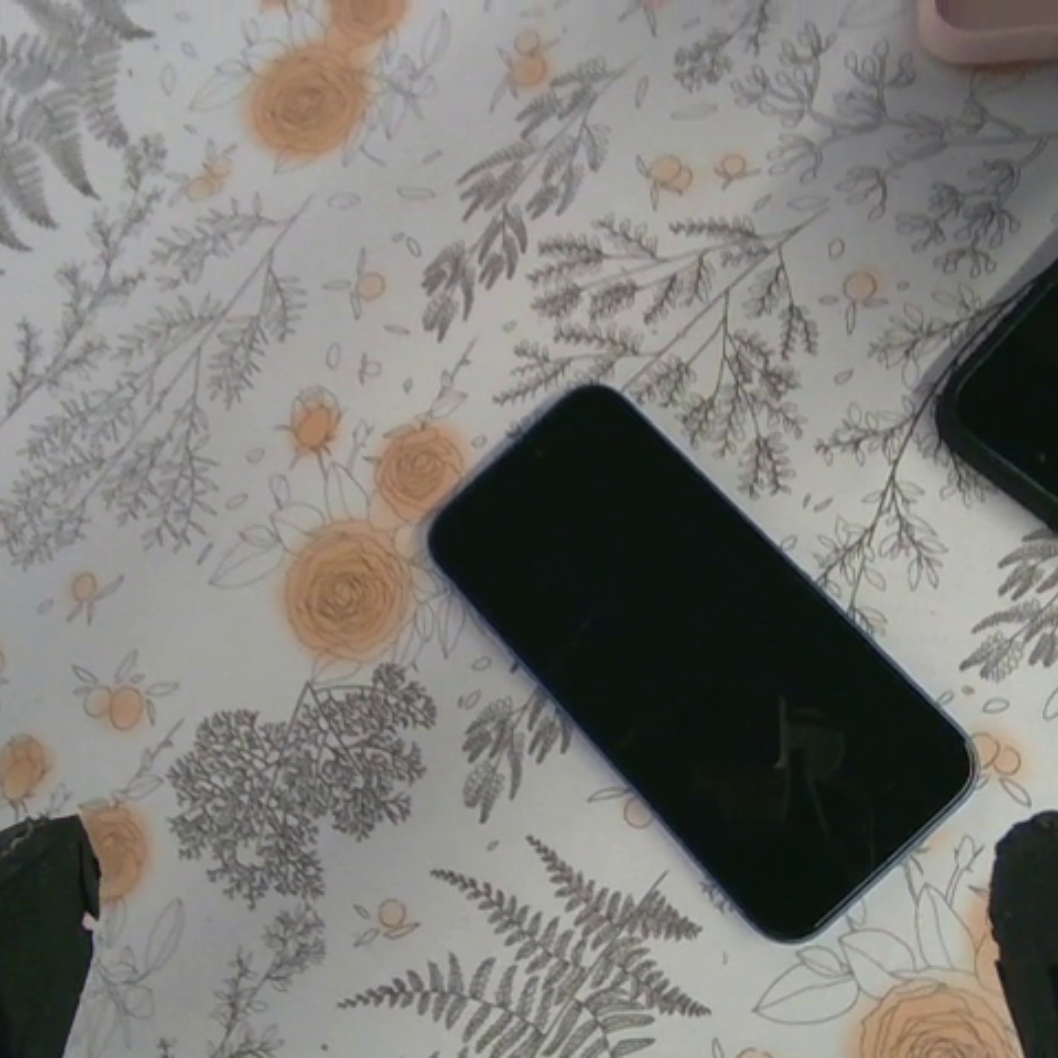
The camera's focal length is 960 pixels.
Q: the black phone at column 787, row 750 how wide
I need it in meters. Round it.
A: about 0.07 m
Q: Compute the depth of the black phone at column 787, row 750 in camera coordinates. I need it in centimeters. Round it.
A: about 24 cm
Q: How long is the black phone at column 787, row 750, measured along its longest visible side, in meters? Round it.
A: about 0.15 m
